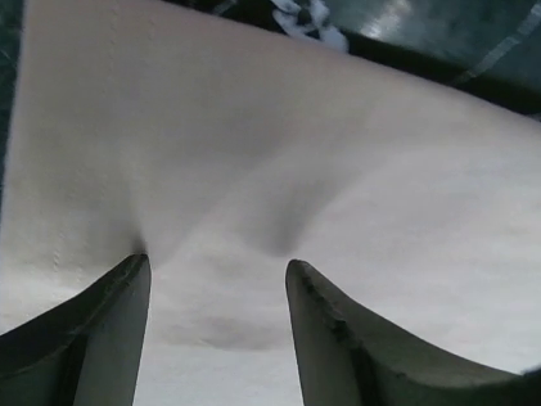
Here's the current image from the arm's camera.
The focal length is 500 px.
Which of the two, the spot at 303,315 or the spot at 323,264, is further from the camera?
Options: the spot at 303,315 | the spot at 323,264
the spot at 323,264
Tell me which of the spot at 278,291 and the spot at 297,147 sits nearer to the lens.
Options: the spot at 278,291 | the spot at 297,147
the spot at 297,147
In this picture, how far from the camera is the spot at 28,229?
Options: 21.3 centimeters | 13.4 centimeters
13.4 centimeters
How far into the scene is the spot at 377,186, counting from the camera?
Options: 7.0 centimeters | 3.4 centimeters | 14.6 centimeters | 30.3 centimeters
14.6 centimeters
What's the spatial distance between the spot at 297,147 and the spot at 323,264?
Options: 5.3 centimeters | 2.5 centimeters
5.3 centimeters
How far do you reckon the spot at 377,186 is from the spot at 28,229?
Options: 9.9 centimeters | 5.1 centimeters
9.9 centimeters
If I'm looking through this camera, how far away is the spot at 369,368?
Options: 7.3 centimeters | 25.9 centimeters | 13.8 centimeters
7.3 centimeters
